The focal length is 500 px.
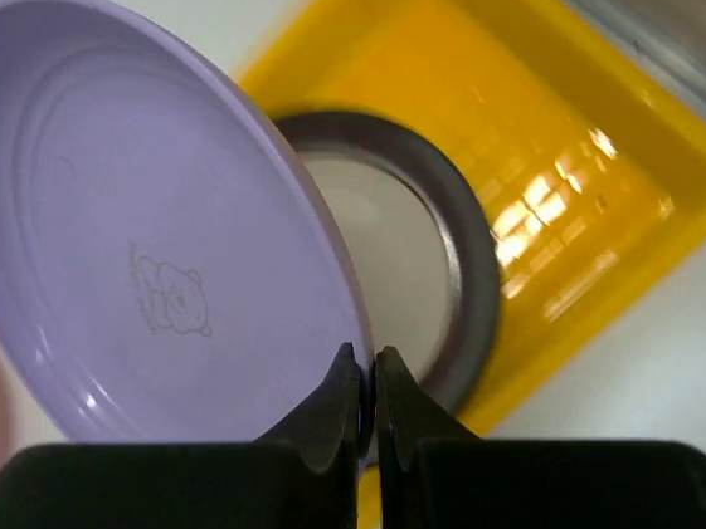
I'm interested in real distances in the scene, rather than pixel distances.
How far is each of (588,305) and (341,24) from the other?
0.748 feet

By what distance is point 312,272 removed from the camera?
14.4cm

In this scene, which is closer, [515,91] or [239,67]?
[515,91]

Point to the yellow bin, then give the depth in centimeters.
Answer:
[583, 151], 29.7 centimeters

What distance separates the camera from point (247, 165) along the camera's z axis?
5.72 inches

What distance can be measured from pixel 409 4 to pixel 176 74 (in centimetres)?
24.1

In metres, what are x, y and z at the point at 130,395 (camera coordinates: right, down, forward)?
(-0.099, 0.058, 0.222)

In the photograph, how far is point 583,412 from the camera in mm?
287

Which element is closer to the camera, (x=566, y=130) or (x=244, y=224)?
(x=244, y=224)

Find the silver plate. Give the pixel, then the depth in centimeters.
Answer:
(419, 264), 29.7 centimeters

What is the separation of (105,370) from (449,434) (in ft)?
0.64

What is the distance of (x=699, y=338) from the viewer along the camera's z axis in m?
0.27

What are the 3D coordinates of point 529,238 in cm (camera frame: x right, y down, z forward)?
(11.0, -1.6, 30.3)

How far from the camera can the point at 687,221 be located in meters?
0.24

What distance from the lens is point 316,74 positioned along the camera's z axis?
13.12 inches

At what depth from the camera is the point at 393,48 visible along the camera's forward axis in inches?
13.29

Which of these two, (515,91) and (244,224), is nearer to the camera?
(244,224)

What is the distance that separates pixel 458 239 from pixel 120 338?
177mm

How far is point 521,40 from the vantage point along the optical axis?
0.29m
